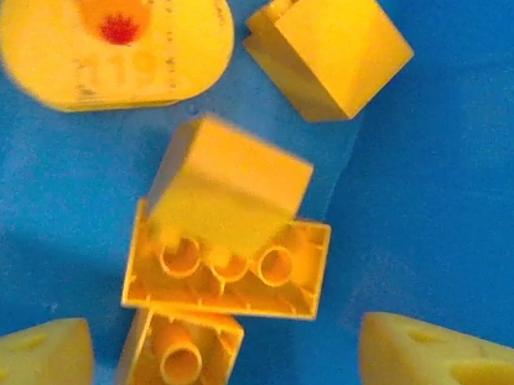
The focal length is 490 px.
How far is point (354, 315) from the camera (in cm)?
15.1
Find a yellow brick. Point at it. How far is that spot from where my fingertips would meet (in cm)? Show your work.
Where the fingertips would meet: at (226, 339), depth ≈ 9.3 cm
Yellow brick: at (322, 38), depth ≈ 14.6 cm
Ahead = object depth - fingertip depth = 14.6 - 9.3 = 5.3 cm
Right of the fingertips ≈ 3.0 cm
Down from the fingertips ≈ -7.1 cm
Distance = sqrt(ahead^2 + right^2 + down^2) = sqrt(5.3^2 + 3.0^2 + (-7.1)^2) = 9.4 cm
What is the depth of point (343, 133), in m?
0.182
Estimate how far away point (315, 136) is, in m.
0.179
